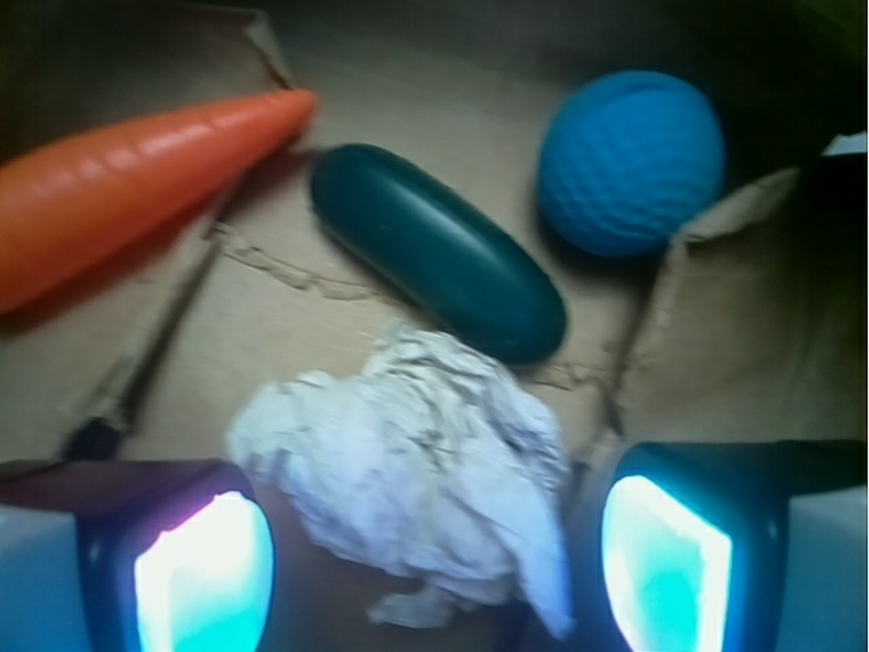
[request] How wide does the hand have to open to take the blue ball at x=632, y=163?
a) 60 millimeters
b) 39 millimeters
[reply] b
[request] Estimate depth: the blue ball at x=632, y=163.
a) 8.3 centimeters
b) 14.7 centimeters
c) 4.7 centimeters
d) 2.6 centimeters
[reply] a
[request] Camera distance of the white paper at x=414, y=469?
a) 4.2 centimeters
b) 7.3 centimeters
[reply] b
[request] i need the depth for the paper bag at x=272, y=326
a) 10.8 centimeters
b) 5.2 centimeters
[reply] a
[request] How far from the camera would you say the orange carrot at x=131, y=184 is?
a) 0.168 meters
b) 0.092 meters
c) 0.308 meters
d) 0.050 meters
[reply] b
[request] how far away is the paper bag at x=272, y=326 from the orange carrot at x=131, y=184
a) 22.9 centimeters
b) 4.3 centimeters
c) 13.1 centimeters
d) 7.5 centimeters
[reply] b
